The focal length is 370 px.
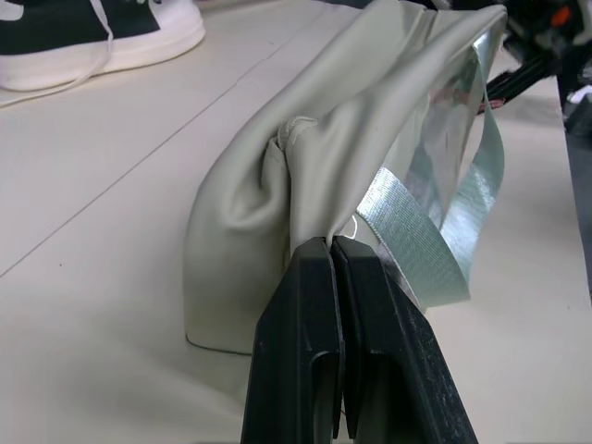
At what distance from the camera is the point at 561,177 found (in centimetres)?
34.4

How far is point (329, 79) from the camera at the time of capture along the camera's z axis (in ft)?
0.446

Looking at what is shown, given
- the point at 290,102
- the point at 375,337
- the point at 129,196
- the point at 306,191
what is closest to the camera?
the point at 375,337

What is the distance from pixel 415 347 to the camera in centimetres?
6.1

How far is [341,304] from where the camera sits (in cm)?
7.1

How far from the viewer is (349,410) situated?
6.6 centimetres

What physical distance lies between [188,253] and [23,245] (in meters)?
0.220

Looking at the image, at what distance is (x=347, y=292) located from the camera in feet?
0.230

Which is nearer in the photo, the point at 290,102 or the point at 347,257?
the point at 347,257

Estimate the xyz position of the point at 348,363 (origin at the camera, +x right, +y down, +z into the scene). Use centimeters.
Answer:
(0.9, 2.4, 6.4)

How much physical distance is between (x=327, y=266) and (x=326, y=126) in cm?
5.0

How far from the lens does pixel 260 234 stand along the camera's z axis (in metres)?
0.106

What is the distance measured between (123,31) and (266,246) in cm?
44.7

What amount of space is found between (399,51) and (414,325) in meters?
0.132

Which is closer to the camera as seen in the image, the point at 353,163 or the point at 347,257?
the point at 347,257

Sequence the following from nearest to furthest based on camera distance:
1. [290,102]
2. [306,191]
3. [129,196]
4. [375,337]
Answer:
1. [375,337]
2. [306,191]
3. [290,102]
4. [129,196]

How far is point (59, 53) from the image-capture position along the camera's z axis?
0.402 metres

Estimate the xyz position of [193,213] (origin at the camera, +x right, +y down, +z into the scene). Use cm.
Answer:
(-3.1, -0.4, 11.1)

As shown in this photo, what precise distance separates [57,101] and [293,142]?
412 mm

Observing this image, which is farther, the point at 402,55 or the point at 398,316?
the point at 402,55

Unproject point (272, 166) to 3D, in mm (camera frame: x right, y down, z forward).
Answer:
(-7, -18, 109)

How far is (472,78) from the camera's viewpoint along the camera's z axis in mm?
178

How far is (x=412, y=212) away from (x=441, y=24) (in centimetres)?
10.7
